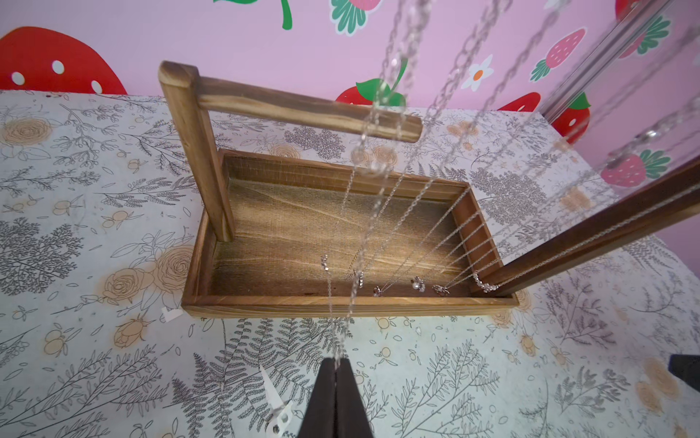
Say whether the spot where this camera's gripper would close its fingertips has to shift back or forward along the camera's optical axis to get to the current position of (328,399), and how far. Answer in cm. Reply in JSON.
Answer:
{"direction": "back", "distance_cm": 2.4}

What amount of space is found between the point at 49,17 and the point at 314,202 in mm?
319

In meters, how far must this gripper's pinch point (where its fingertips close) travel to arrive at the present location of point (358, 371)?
0.134

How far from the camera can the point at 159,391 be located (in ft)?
0.576

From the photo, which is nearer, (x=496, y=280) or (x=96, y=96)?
(x=496, y=280)

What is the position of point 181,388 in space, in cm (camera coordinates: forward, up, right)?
(17.9, -11.0, -11.7)

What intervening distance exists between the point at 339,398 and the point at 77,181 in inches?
12.45

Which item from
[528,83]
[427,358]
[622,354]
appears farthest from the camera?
[528,83]

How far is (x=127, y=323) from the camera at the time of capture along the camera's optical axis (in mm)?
191

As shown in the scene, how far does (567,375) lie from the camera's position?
0.252m

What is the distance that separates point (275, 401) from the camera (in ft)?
0.616

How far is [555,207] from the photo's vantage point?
389 millimetres

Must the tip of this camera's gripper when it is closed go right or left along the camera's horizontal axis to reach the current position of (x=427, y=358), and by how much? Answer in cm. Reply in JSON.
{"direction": "right", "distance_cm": 8.1}

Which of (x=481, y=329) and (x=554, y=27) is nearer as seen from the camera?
(x=481, y=329)

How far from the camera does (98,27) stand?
26.5 centimetres

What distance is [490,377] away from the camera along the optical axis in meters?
0.234

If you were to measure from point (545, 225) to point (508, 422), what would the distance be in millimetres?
269

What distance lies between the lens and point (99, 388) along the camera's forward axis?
0.555ft

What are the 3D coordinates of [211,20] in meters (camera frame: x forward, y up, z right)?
(0.287, 0.227, -0.152)

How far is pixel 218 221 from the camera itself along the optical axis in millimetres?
207

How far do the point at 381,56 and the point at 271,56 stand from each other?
16.5 cm

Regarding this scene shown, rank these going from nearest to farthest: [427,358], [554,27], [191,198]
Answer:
[427,358] → [191,198] → [554,27]

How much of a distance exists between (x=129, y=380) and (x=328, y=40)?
1.325ft

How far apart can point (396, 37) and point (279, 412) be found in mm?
448

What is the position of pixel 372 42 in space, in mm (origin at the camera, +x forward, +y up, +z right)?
(357, 253, 45)

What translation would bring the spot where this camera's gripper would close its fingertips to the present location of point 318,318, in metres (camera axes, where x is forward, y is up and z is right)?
(0.129, -0.027, -0.021)

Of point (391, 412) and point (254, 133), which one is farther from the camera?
point (254, 133)
